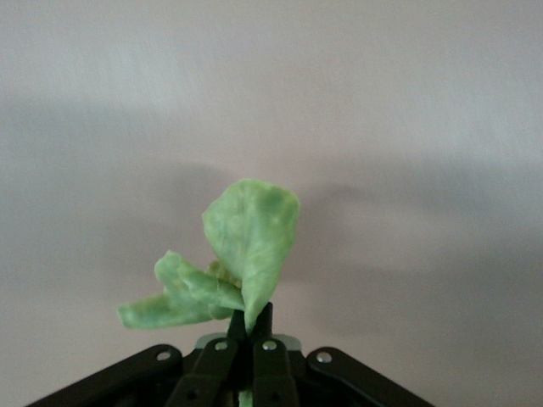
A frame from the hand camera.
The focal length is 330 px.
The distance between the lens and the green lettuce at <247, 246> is 14.5 centimetres.
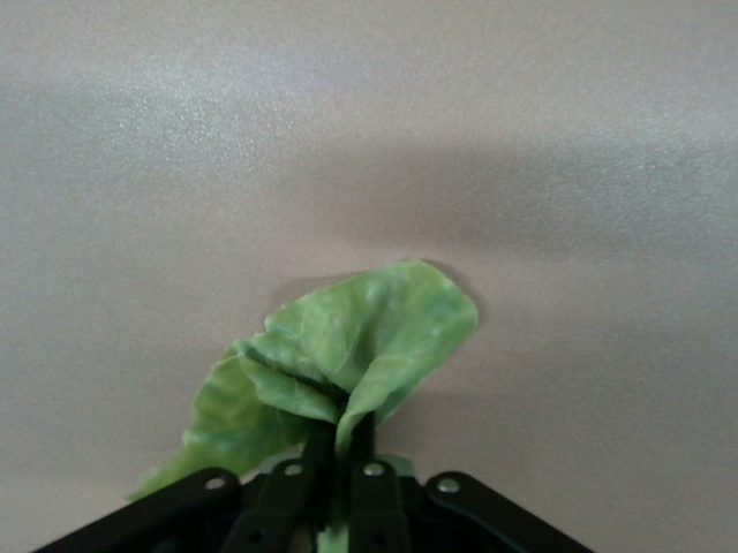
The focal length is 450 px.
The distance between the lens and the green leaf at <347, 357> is 13.8 centimetres.
